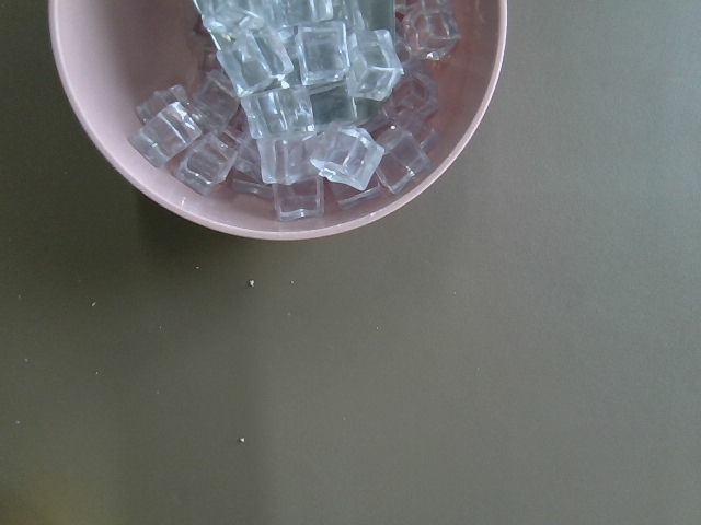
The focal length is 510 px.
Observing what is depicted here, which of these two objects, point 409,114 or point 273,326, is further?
point 273,326

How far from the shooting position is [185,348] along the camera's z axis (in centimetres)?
31.9

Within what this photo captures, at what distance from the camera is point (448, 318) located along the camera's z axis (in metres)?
0.33

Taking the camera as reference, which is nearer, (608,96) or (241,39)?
(241,39)

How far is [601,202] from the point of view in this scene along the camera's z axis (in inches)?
12.89

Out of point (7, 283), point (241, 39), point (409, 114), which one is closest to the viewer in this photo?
point (241, 39)

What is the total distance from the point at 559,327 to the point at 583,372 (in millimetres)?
34

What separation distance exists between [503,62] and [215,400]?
283 mm

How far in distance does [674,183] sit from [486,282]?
0.14m

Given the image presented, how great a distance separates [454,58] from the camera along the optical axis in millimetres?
271

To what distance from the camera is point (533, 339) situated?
1.075ft

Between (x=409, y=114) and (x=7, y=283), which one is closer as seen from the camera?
(x=409, y=114)

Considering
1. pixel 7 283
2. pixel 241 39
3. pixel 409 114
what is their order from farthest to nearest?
pixel 7 283 → pixel 409 114 → pixel 241 39

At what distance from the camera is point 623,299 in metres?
0.33

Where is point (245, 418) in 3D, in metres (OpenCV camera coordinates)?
(-0.067, 0.100, 0.322)

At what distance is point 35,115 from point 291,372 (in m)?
0.23

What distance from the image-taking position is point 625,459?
332 millimetres

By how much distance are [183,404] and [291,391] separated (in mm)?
69

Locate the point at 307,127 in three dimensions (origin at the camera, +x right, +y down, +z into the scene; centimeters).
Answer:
(-2.1, -6.3, 24.0)

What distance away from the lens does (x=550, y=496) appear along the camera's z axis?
1.085 ft

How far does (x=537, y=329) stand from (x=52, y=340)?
12.10 inches

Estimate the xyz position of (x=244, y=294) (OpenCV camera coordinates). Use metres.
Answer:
(-0.068, 0.021, 0.320)

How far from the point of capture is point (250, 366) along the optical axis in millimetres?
321
